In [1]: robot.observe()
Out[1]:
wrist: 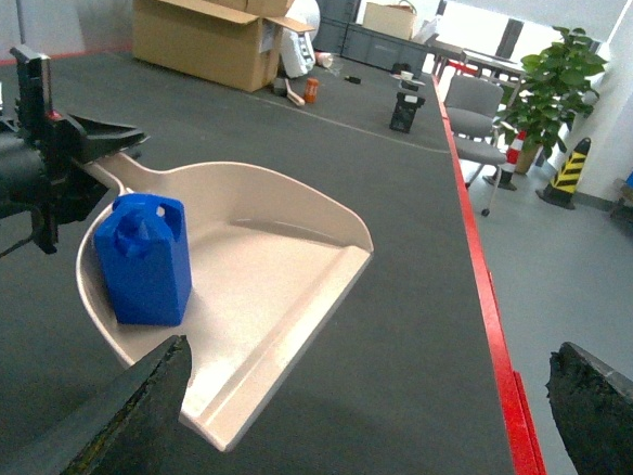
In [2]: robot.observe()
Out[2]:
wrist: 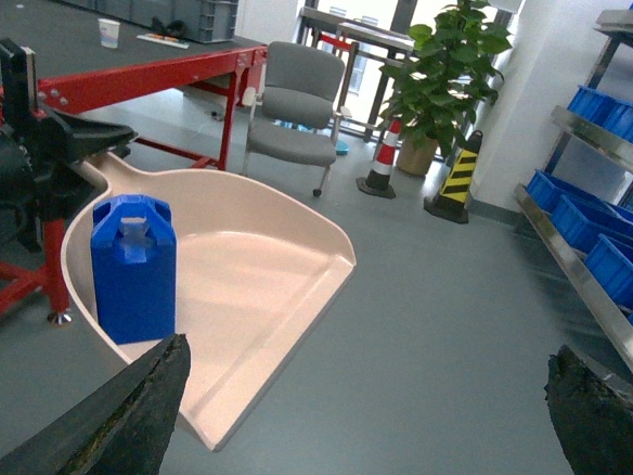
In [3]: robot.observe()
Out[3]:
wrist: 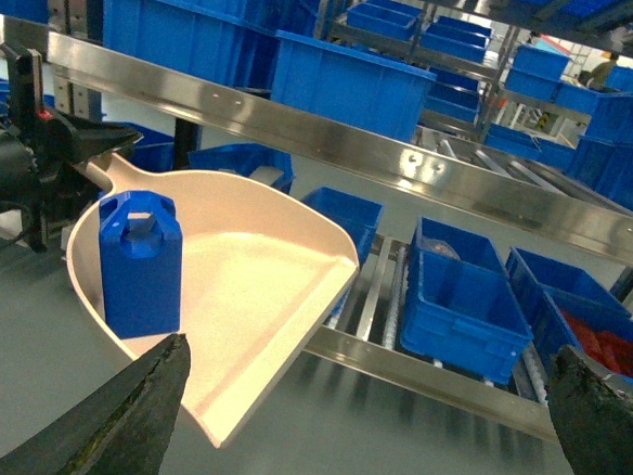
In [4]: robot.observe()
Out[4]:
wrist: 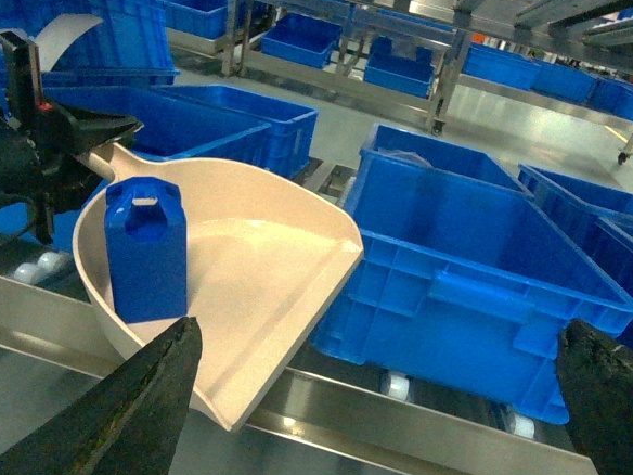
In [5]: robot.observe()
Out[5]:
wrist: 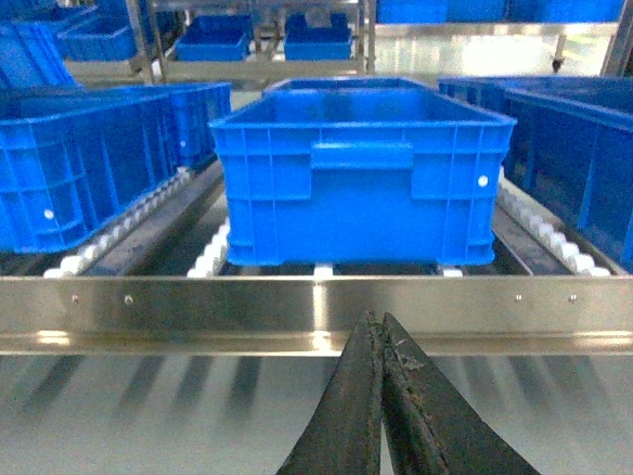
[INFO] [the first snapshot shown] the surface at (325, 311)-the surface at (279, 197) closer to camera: surface at (325, 311)
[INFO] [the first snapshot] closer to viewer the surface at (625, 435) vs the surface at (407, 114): surface at (625, 435)
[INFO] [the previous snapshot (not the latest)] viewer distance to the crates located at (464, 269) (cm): 43.7
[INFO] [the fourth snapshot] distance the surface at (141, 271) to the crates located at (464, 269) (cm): 30.6
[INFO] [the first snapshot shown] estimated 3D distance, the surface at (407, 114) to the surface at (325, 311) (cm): 135.4
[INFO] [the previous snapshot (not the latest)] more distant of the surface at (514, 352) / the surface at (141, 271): surface at (514, 352)
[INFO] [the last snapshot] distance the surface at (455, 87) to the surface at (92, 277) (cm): 92.8
